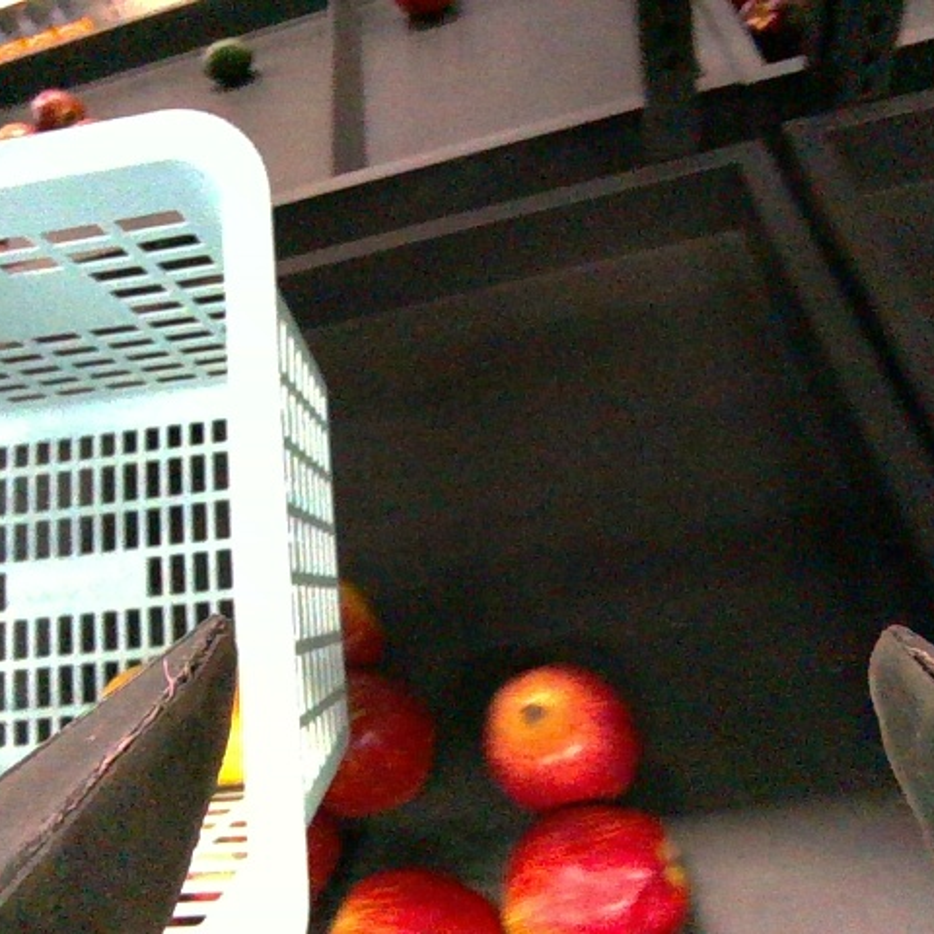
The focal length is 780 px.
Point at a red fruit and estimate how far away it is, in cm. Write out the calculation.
Pixel: (559, 730)
Opposite edges: (484, 747), (632, 723)
Apparent size = sqrt((632 - 484)^2 + (747 - 723)^2) = 150 px
Real size: about 8.0 cm
Depth = focal length * real size / apparent size = 780 * 8.0 / 150 = 41.6 cm
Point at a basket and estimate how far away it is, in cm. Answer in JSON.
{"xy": [67, 403], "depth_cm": 45.5}
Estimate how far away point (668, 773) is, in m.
0.435
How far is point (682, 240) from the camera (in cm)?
70.3
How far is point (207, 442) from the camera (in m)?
0.453
